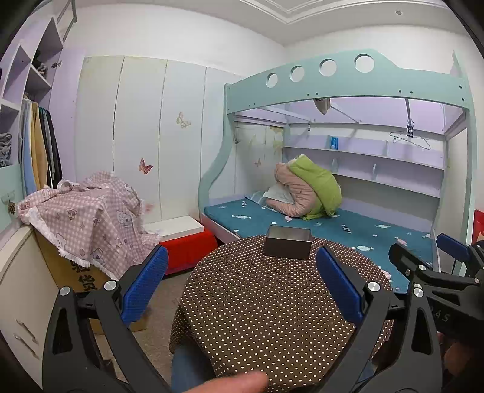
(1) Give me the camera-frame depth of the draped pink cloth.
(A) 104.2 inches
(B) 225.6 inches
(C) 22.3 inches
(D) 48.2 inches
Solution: C
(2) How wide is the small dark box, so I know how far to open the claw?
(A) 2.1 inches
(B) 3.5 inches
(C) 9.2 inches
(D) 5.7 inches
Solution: D
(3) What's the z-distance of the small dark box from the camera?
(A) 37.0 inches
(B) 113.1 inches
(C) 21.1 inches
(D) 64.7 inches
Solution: C
